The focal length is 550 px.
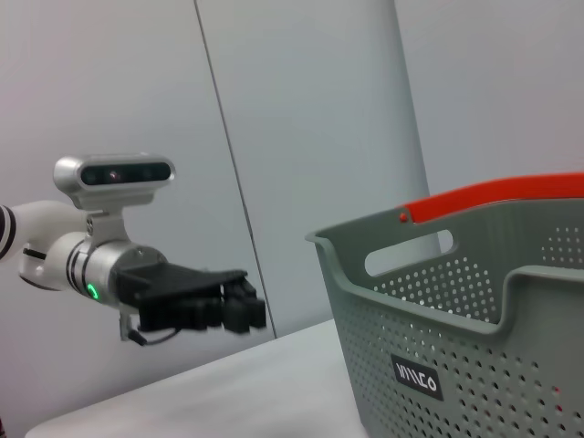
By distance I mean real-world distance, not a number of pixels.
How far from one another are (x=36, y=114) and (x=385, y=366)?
1.838 ft

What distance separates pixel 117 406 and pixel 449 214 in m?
0.495

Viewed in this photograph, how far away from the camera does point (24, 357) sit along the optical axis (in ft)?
2.454

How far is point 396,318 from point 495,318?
0.920 ft

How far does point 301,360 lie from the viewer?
74.5 centimetres

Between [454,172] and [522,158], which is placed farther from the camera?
[454,172]

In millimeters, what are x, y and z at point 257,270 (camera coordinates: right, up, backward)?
(-62, -77, -849)

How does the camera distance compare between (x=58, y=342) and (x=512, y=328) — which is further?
(x=58, y=342)

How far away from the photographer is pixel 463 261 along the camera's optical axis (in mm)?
610

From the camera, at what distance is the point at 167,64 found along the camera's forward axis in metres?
0.771

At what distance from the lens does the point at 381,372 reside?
0.438m

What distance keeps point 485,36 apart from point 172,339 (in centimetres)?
59.8

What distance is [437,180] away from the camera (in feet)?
2.902

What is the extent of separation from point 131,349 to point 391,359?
493 millimetres

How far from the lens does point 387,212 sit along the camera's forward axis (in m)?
0.583

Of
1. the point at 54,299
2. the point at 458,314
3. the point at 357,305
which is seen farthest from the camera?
the point at 54,299

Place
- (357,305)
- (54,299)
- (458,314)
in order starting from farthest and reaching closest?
(54,299)
(458,314)
(357,305)

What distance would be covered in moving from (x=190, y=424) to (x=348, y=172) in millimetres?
447

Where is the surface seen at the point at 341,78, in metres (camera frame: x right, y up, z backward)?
(0.068, 0.222, -0.866)

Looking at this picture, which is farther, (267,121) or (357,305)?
(267,121)

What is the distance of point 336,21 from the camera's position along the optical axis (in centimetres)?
85.3

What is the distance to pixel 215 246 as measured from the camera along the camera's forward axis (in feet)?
2.694

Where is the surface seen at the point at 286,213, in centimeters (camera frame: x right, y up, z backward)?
(-1.8, 1.2, -85.5)
